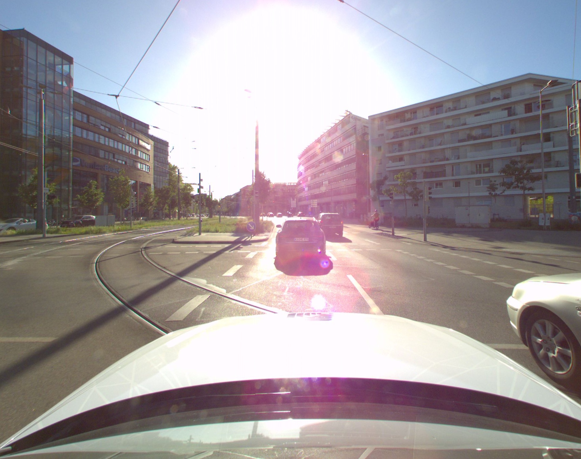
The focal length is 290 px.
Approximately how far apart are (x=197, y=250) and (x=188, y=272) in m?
5.49

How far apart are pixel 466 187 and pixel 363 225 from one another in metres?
23.0

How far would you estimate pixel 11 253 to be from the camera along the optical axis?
1344cm

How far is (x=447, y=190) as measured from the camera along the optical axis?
157 ft

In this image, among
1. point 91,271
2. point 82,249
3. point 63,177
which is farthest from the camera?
point 63,177

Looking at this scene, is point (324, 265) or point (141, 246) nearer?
point (324, 265)

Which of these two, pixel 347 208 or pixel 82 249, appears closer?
pixel 82 249

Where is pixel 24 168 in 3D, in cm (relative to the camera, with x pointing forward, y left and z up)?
(4659, 4127, 954)

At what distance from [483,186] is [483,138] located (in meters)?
7.52

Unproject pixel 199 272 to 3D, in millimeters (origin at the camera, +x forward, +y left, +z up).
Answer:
(7707, 2311, -1073)

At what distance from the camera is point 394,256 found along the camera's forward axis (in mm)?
10509

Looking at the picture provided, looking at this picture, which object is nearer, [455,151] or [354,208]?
[455,151]

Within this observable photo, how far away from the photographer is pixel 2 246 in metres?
17.0

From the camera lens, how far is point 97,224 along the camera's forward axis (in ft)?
99.6

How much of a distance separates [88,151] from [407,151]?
63875 mm

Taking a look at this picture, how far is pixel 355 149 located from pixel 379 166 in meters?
7.57

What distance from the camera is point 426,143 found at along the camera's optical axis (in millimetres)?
50248

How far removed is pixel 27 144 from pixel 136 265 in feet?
171

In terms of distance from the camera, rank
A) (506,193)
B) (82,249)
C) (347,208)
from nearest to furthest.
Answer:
(82,249), (506,193), (347,208)

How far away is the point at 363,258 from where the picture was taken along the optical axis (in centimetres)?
992

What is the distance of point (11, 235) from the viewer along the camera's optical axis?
24207mm

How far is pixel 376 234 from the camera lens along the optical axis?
22.8 metres

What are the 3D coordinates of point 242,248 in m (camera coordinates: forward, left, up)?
(13.91, 2.23, -0.84)
